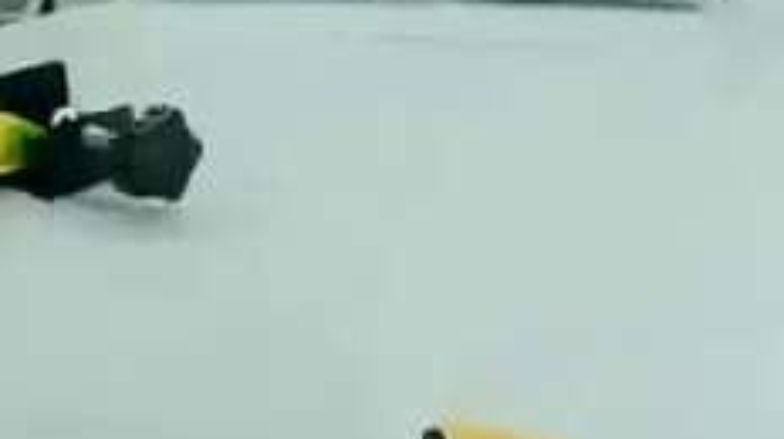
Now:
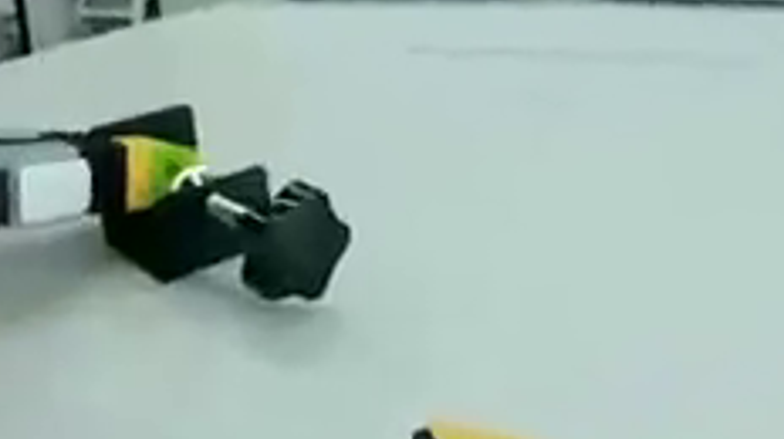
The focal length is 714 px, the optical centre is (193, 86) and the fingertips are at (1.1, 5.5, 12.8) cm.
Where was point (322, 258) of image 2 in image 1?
[179, 168]
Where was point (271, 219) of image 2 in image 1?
[136, 136]
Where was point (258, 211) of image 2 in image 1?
[126, 133]
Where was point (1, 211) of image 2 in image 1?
out of view
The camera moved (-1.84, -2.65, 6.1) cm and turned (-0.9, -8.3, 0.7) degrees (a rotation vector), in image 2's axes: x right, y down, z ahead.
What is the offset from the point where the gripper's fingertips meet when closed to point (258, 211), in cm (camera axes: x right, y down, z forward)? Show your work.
In image 1: (126, 133)
Lens distortion: small
Without the rotation = (126, 133) rotated by (0.9, 8.3, -0.7) degrees = (230, 122)
Shift in y = 122 - 211 = -89 px
Pixels from centre = 122 - 86 = 36 px
Depth = (focal length * move down - pixels from centre * move ahead) / shift = (714 * (-2.65) - 36 * 6.1) / (-89) = (-1892.1 - 219.6) / (-89) = -2111.7 / (-89) = 23.7 cm
Right of the camera = (x - centre x) * depth / focal length = (258 - 193) * 23.7 / 714 = 2.2 cm
Down from the camera = (y - centre y) * depth / focal length = (211 - 86) * 23.7 / 714 = 4.1 cm
From the fingertips = (right, down, depth) - fingertips = (2.2, 4.1, 23.7) - (1.1, 5.5, 12.8) = (1.1, -1.4, 10.9) cm
Between the fingers? no
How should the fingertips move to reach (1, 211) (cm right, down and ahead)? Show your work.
In image 1: out of view, so can't triangulate
Depth by eye ~ 23.2 cm
Right of the camera ~ -6.5 cm
Down from the camera ~ 4.2 cm
From the fingertips = (right, down, depth) - fingertips = (-6.5, 4.2, 23.2) - (1.1, 5.5, 12.8) = (-7.6, -1.3, 10.4) cm
Between the fingers? no
